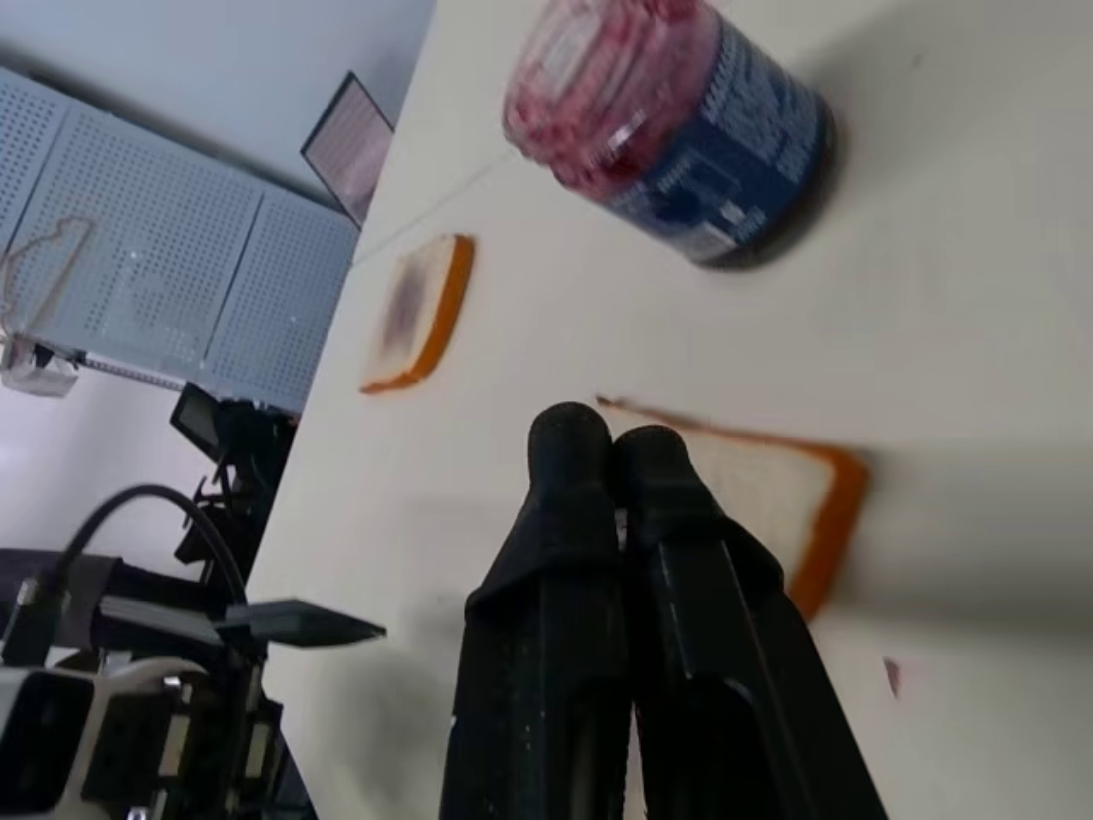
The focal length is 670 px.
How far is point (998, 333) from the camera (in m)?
0.140
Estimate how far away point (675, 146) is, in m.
0.172
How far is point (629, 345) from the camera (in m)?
0.251
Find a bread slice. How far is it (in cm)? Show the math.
Position in the image: (422, 306)
Opposite edges: (397, 387), (443, 236)
Span in pixels = sqrt((443 - 397)^2 + (387 - 236)^2) = 158 px
Real span: about 10.7 cm
Depth = focal length * real span / span in pixels = 670 * 10.7 / 158 = 45.4 cm
